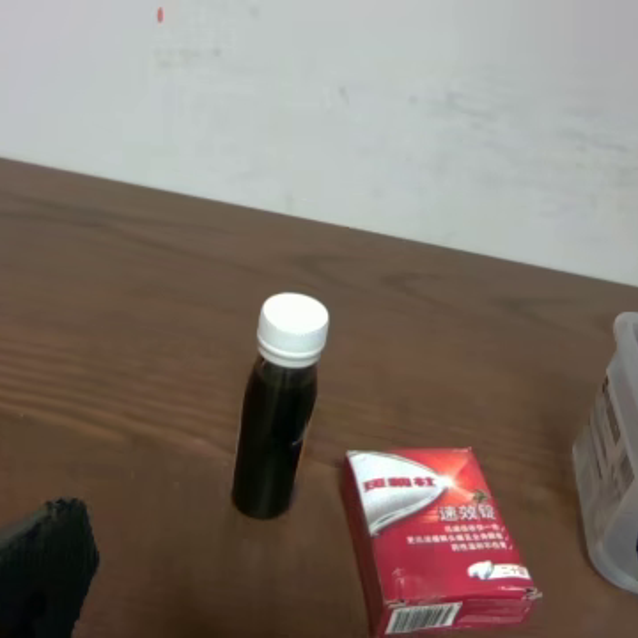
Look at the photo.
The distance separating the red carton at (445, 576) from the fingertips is 17.1 cm.
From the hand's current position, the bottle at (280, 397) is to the left.
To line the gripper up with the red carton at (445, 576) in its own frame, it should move 4.0 cm right and 13.3 cm down.
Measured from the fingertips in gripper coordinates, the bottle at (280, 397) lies 3.1 cm left, 6.8 cm down and 13.9 cm forward.
